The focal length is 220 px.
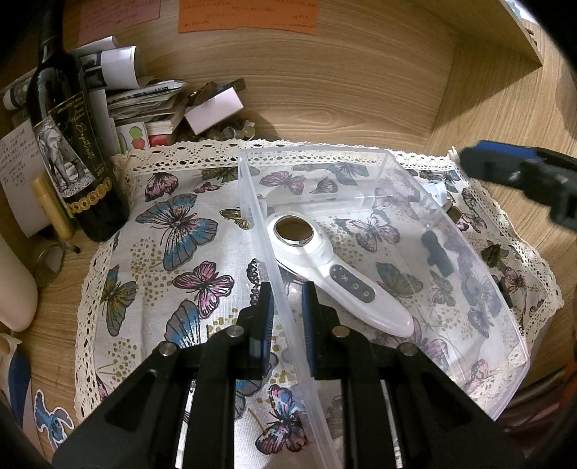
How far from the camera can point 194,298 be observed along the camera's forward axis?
0.157m

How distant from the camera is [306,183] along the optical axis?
21.8 centimetres

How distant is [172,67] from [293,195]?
0.267 meters

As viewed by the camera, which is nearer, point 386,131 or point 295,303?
point 295,303

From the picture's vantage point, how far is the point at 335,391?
123 mm

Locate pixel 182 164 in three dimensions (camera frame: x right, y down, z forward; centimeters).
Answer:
(-12.7, -8.2, 23.5)

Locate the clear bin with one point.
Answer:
[505, 325]

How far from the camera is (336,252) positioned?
0.207 metres

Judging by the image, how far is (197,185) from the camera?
241 millimetres

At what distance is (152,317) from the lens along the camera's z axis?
0.461 feet

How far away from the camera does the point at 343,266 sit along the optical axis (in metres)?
0.170

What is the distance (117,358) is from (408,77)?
1.871ft

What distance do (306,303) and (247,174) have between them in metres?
0.101

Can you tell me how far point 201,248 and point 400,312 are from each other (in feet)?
0.587

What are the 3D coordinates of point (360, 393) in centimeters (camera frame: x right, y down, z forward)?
(2.0, 4.5, 4.8)

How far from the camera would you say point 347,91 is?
1.042 feet

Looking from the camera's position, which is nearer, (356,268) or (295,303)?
(295,303)

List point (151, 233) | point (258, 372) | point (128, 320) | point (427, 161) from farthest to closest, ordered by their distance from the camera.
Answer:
point (427, 161) → point (151, 233) → point (128, 320) → point (258, 372)
